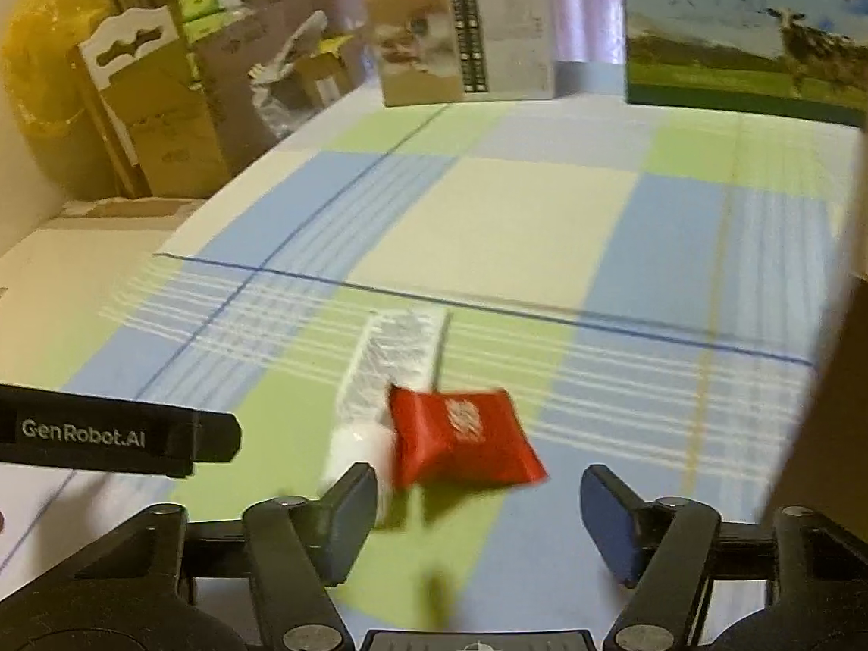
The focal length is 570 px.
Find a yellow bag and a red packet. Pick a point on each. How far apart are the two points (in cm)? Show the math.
Yellow bag: pixel (55, 16), depth: about 91.7 cm
Red packet: pixel (451, 436), depth: about 20.5 cm
Gap in the image plane: about 129.7 cm
Depth gap = 91.7 - 20.5 = 71.2 cm
Distance = sqrt(gap in the image plane^2 + depth gap^2) = sqrt(129.7^2 + 71.2^2) = 148.0 cm
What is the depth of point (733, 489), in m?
0.203
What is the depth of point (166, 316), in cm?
33.9
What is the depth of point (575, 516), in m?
0.206
